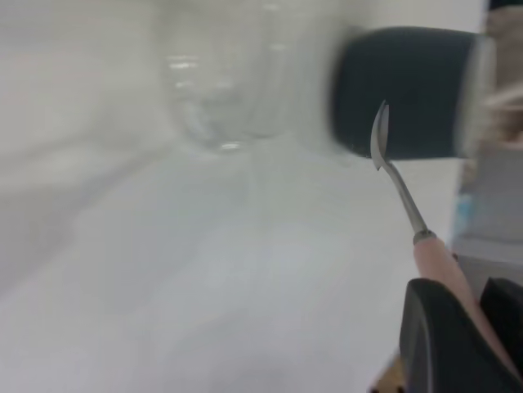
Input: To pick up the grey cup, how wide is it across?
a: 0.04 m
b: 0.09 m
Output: b: 0.09 m
